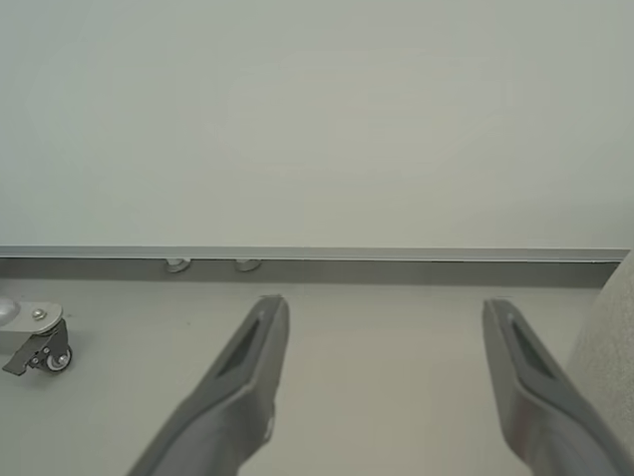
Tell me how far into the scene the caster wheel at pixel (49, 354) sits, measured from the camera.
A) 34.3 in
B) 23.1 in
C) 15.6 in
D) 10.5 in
B
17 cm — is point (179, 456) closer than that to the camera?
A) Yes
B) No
A
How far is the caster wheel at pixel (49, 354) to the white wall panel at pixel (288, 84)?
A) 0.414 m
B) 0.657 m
A
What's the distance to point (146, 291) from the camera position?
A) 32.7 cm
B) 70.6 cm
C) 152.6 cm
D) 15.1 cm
B
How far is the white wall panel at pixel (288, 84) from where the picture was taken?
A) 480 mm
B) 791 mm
A
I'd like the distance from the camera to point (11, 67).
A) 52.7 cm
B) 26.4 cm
A
